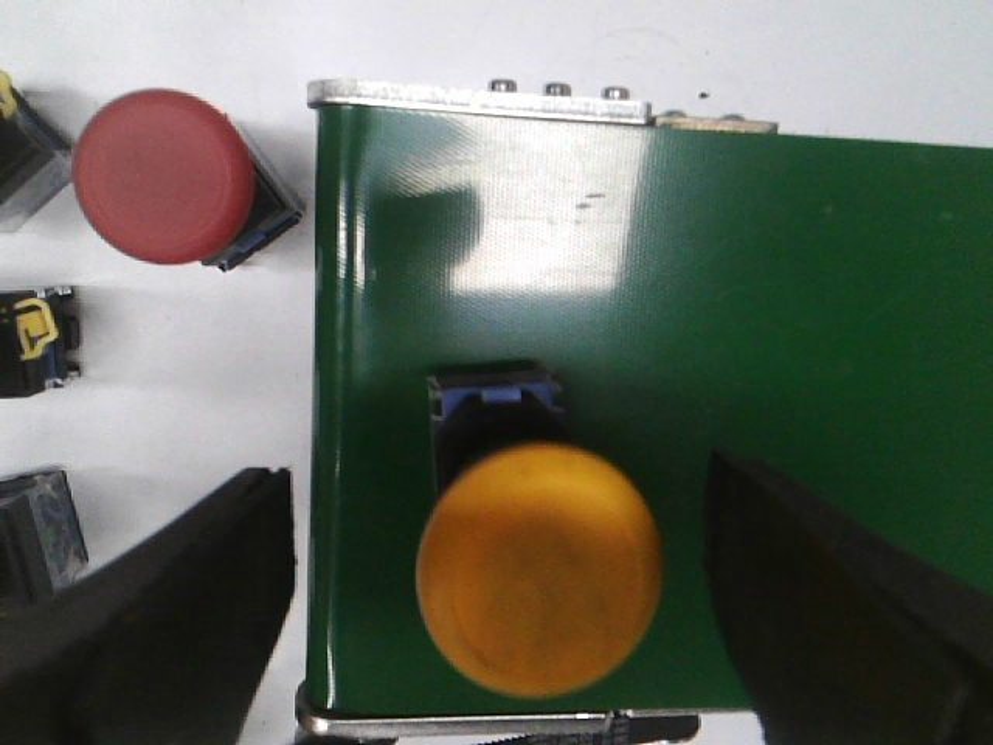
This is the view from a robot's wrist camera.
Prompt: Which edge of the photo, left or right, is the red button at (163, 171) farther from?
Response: right

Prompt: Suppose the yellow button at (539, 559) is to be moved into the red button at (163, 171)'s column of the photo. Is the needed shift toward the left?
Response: yes

